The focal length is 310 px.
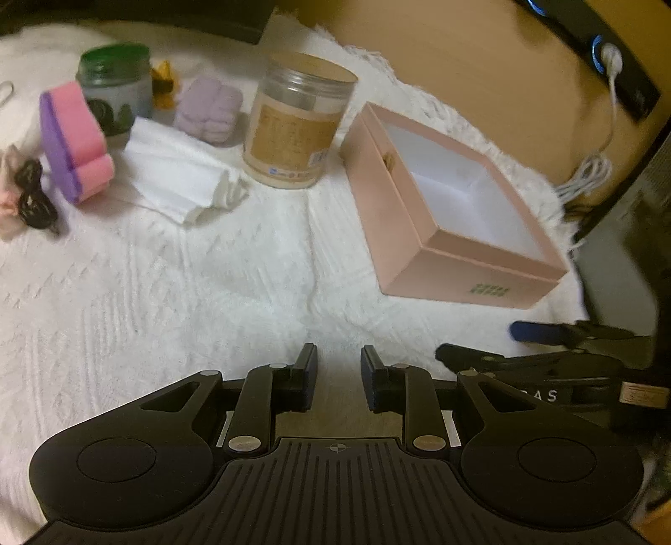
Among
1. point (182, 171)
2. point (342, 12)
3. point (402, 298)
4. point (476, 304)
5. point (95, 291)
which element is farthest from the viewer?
point (342, 12)

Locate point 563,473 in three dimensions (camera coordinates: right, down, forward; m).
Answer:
(0.046, 0.040, 0.041)

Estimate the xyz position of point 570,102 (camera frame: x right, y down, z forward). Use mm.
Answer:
(361, -266, 319)

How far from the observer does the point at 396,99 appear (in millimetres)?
352

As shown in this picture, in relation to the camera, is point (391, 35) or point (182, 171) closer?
point (182, 171)

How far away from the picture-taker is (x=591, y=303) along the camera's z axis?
0.33 metres

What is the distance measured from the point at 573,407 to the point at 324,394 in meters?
0.13

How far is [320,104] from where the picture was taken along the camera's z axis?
7.92 inches

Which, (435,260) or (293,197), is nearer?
(435,260)

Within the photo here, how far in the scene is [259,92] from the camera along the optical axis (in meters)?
0.20

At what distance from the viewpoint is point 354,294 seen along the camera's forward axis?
0.21 meters

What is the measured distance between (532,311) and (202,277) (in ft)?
1.07

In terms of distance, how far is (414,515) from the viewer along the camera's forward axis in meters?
0.04

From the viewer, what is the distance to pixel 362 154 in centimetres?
28.2

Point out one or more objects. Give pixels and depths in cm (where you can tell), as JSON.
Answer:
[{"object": "clear plastic jar", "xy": [295, 122]}, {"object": "green-lidded jar", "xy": [115, 84], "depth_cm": 16.5}, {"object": "pink-and-purple sponge", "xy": [75, 142]}]

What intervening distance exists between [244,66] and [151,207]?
25.3cm

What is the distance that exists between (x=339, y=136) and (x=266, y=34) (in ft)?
0.59

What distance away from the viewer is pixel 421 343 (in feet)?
0.69
